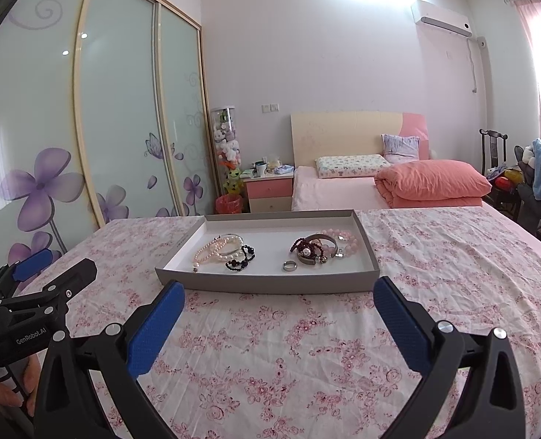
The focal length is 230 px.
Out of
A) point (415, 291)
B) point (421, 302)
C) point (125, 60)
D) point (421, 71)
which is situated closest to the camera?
point (421, 302)

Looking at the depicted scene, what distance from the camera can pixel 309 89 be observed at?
201.3 centimetres

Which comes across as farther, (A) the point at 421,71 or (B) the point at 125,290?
(A) the point at 421,71

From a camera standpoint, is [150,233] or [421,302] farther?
[150,233]

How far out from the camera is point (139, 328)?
0.220ft

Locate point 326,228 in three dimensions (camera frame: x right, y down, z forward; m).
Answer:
(0.113, 0.018, 0.446)

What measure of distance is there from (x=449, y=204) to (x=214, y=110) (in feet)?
6.975

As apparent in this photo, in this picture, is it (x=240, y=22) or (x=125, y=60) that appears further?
(x=240, y=22)

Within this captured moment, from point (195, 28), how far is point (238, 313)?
9.008ft

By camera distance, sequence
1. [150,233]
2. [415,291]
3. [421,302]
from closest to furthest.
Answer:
[421,302]
[415,291]
[150,233]

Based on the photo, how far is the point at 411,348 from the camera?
6.3cm

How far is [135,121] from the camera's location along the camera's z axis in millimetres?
1207

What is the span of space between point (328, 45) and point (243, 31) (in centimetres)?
92.2

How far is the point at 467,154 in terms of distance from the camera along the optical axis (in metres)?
1.940

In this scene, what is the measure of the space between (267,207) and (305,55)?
164.2 centimetres

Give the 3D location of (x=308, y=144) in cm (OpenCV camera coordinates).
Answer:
(38.0, -75.4, 217.0)

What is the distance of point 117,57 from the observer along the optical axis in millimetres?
892

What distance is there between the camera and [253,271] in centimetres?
35.0

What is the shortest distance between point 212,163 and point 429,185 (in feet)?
6.905

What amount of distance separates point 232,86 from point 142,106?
1.153 m

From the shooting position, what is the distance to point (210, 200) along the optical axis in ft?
7.721

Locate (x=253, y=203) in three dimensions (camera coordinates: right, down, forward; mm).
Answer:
(-162, -159, 2213)

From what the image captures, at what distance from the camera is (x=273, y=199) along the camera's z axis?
2163 millimetres
